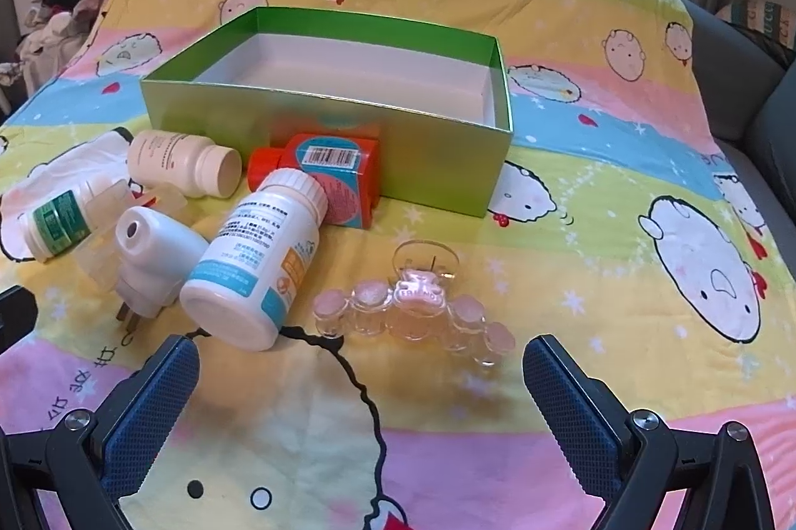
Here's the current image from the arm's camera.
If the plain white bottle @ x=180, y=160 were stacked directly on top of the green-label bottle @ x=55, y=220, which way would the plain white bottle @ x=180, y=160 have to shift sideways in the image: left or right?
left
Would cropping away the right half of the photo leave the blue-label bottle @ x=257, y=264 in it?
yes
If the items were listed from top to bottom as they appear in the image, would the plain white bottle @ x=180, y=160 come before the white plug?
yes
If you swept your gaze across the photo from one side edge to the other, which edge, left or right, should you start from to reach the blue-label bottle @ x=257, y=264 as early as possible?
left
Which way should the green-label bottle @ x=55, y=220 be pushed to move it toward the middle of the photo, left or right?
right
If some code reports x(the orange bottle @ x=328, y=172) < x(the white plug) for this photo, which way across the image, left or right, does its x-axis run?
left
